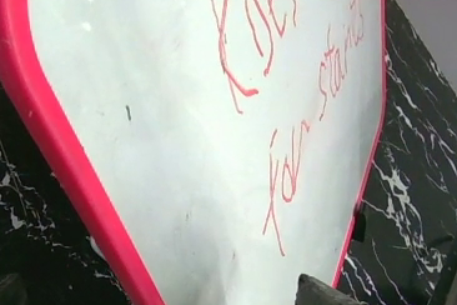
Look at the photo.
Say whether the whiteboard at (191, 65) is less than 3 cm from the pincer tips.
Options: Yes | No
No

